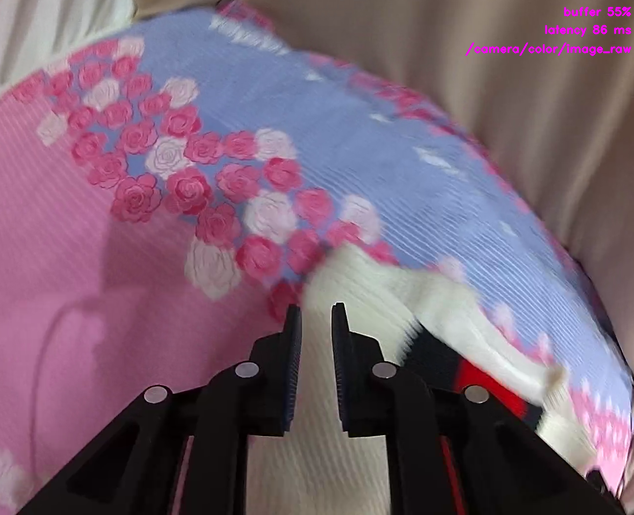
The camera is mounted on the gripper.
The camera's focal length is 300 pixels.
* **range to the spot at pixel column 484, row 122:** 370 millimeters.
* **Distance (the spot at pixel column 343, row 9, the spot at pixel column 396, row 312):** 372 millimeters.
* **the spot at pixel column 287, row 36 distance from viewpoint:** 357 millimeters.
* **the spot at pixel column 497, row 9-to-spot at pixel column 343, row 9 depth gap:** 84 millimeters.
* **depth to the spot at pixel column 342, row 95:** 304 millimeters.
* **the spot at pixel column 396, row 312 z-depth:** 190 millimeters.
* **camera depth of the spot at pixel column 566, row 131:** 273 millimeters.
